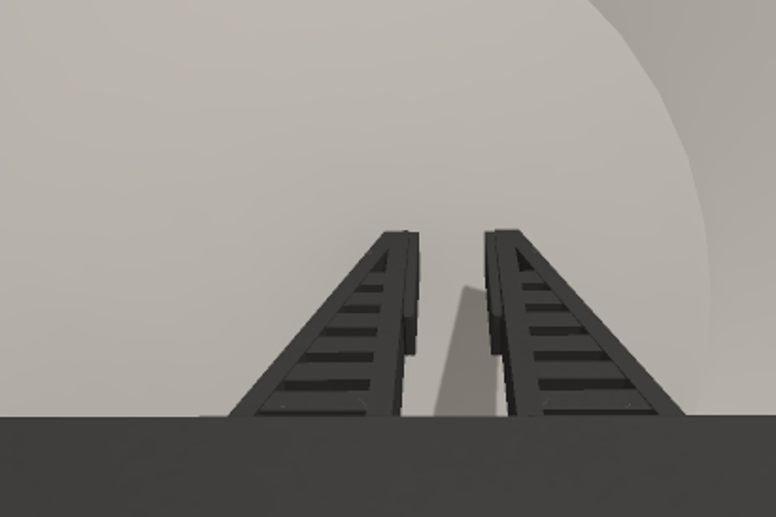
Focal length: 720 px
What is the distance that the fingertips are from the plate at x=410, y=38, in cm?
About 2.9 centimetres.

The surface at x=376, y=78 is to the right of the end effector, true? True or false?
False.

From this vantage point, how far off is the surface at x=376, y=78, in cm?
About 9.6 centimetres.

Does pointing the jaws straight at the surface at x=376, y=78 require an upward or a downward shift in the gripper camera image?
Up.

